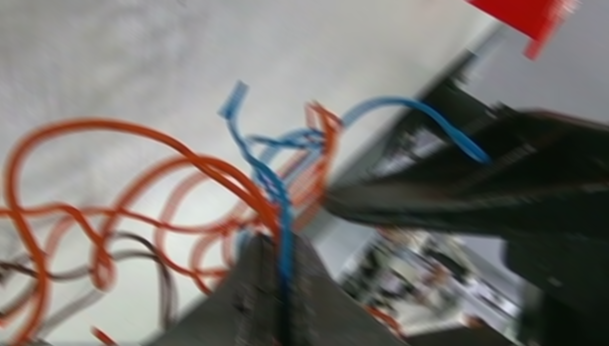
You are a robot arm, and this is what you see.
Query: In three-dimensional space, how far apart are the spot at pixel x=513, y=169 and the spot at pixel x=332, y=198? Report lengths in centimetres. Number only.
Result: 5.8
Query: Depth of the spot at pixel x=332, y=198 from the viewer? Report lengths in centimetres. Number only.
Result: 17.0
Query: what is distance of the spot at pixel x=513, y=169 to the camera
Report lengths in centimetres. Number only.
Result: 17.9
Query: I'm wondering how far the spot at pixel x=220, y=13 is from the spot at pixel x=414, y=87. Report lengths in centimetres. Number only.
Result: 38.1
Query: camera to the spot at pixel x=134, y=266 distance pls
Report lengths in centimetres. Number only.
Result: 24.1
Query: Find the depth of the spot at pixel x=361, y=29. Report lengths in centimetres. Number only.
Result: 31.2
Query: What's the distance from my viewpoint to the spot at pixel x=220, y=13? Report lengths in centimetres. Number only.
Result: 18.2
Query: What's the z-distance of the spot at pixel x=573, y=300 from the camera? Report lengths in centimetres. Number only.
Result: 19.7
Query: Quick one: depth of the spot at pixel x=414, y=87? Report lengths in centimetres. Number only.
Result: 54.0
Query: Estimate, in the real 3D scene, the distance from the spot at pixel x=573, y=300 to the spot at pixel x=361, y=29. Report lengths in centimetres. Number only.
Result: 17.8
